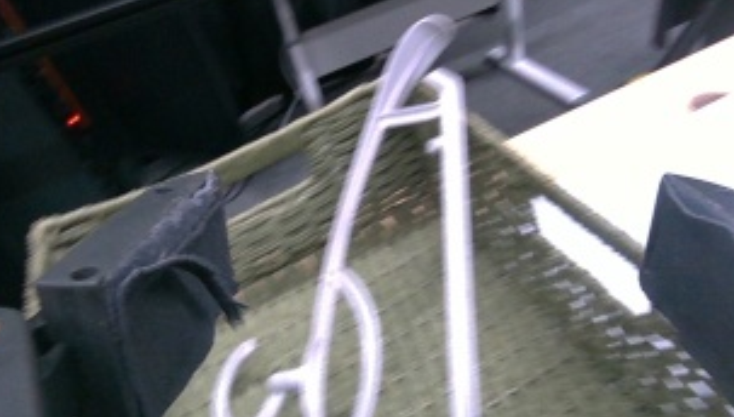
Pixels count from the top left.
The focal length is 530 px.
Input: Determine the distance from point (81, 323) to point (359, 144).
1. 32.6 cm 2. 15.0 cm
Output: 1
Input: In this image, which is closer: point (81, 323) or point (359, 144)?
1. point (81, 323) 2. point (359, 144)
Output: 1
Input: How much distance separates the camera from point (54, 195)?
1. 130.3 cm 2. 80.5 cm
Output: 1
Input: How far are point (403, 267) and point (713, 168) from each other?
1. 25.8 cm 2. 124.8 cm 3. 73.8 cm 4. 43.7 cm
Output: 1
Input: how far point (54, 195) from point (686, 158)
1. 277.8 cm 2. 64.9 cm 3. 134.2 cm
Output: 3
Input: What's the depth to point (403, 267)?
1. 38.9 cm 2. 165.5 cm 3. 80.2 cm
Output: 1
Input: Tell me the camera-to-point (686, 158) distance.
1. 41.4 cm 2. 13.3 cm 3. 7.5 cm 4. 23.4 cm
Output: 1
